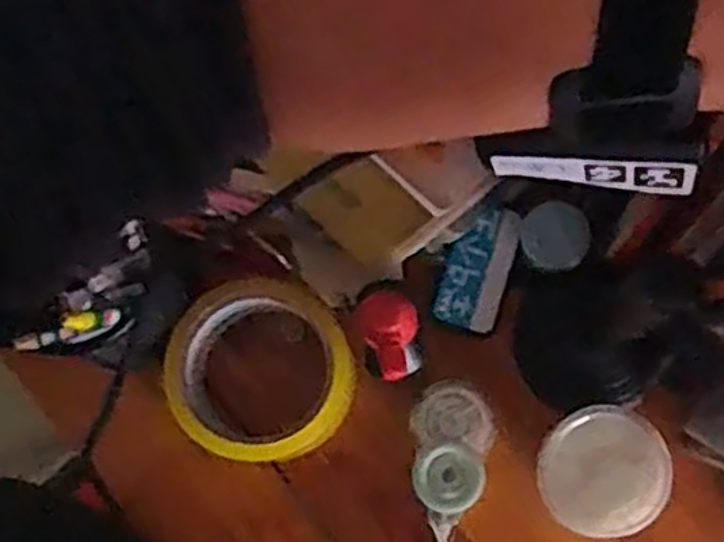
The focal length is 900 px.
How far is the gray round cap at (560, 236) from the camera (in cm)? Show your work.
Endpoints: (519, 235), (591, 235)
Actual size ~ 4.2 cm
Size in pixels = 591 - 519 = 72 px
Depth = focal length * actual size / size in pixels = 900 * 4.2 / 72 = 52.5 cm
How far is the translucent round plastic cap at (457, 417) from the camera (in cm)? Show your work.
Endpoints: (409, 421), (494, 421)
Actual size ~ 4.8 cm
Size in pixels = 494 - 409 = 85 px
Depth = focal length * actual size / size in pixels = 900 * 4.8 / 85 = 50.8 cm
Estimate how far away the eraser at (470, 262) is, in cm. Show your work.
Endpoints: (493, 207), (456, 327)
Actual size ~ 7.4 cm
Size in pixels = sqrt((493 - 456)**2 + (327 - 207)**2) = 126 px
Depth = focal length * actual size / size in pixels = 900 * 7.4 / 126 = 52.9 cm
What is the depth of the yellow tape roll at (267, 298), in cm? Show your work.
Endpoints: (161, 374), (356, 374)
Actual size ~ 10.8 cm
Size in pixels = 356 - 161 = 195 px
Depth = focal length * actual size / size in pixels = 900 * 10.8 / 195 = 49.8 cm
